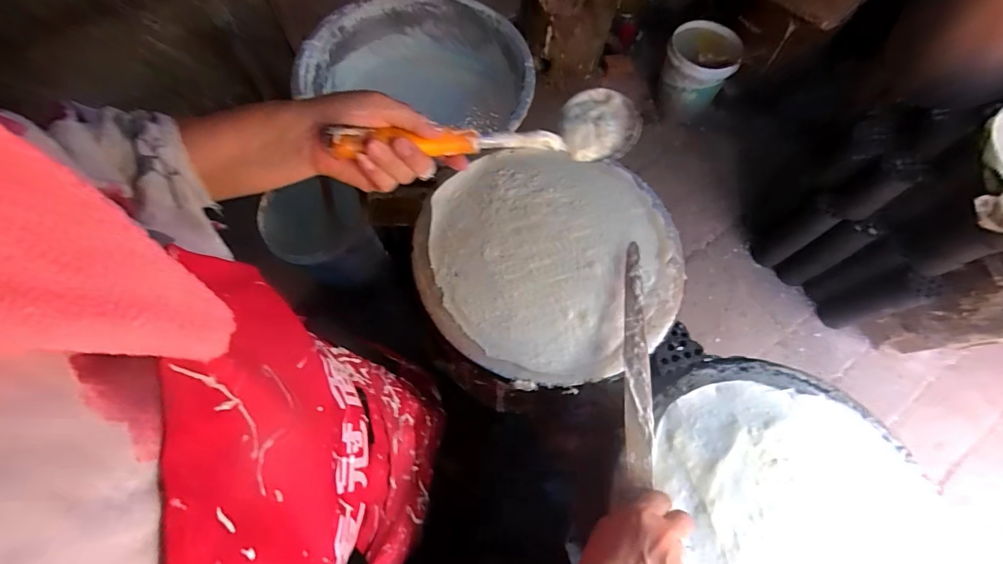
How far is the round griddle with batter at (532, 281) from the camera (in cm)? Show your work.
Edge pixels: (412, 268), (683, 268)
True size ≈ 37.5 cm
Size in the image = 683 − 412 = 271 px
Focal length ≈ 420 px
Depth = focal length × true size ÷ size in the image = 420 × 37.5 ÷ 271 = 58.1 cm
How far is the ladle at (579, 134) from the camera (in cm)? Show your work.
Edge pixels: (337, 156), (638, 112)
True size ≈ 31.7 cm
Size in the image = √((638 − 337)² + (156 − 112)²) = 304 px
Depth = focal length × true size ÷ size in the image = 420 × 31.7 ÷ 304 = 43.8 cm
